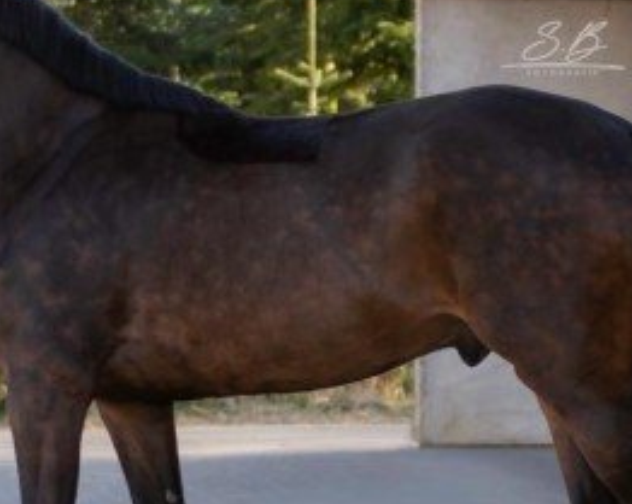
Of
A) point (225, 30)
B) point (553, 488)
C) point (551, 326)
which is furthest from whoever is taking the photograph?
point (225, 30)

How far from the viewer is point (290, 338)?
7.37m

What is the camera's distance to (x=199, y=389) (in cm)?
752

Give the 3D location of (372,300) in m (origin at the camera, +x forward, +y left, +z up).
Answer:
(7.30, -0.14, -0.12)

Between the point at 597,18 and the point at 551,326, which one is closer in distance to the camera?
the point at 551,326

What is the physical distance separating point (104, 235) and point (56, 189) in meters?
0.20

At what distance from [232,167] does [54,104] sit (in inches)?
21.8

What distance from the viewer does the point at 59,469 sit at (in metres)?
7.47

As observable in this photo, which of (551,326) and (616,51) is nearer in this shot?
(551,326)

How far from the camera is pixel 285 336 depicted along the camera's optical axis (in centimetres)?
737

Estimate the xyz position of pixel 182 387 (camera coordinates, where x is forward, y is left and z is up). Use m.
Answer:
(7.52, 0.33, -0.33)

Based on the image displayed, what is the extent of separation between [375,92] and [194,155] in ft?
74.3

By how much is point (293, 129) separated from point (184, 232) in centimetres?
37

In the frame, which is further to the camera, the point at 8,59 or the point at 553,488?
the point at 553,488

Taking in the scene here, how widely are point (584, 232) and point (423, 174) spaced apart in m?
0.41

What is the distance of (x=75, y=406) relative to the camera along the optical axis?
746 centimetres

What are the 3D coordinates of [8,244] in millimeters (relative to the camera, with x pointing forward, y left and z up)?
(7593, 768, 18)

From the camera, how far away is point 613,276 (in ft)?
23.7

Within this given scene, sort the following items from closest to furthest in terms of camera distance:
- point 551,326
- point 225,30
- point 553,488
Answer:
1. point 551,326
2. point 553,488
3. point 225,30

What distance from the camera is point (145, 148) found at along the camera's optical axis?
765 cm

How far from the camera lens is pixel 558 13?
54.1ft

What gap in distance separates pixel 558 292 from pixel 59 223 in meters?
1.28

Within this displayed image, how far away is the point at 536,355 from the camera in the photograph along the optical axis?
719 centimetres
